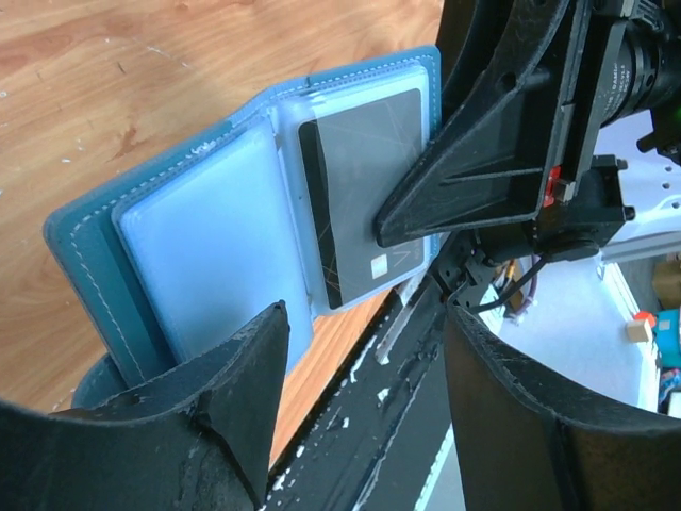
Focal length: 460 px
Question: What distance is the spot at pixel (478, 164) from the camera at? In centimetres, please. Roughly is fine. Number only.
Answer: 20

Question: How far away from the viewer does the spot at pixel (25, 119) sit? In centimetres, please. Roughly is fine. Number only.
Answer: 24

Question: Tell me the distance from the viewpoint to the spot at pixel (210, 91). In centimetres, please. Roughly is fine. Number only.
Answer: 32

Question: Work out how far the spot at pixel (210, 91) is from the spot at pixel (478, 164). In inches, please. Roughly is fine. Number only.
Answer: 8

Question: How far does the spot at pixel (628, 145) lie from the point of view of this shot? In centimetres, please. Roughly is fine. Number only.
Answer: 39

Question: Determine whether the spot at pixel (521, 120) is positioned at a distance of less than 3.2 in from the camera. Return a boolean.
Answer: false

